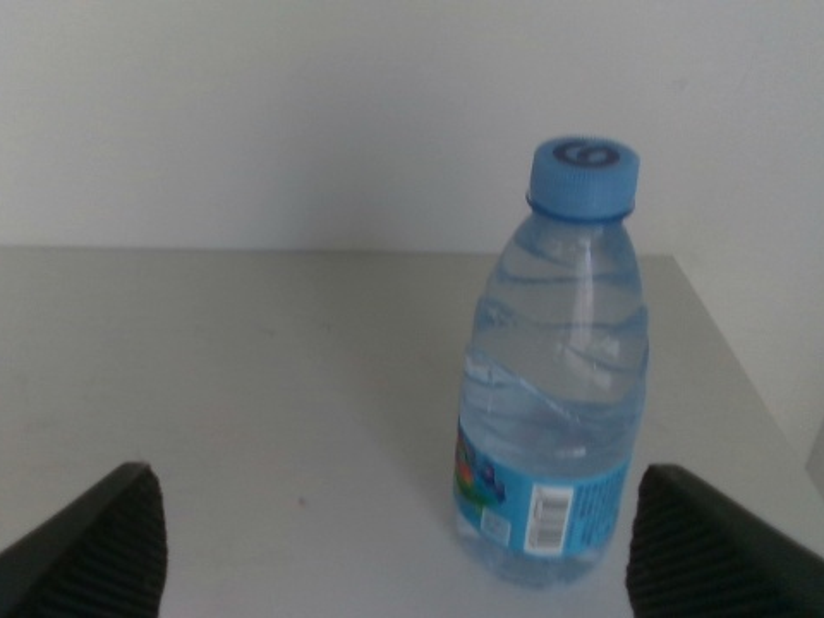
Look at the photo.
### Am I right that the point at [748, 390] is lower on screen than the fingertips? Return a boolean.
False

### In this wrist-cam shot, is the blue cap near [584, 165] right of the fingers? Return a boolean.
True

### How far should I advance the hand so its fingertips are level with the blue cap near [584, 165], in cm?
13.9 cm

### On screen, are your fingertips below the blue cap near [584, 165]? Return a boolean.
True

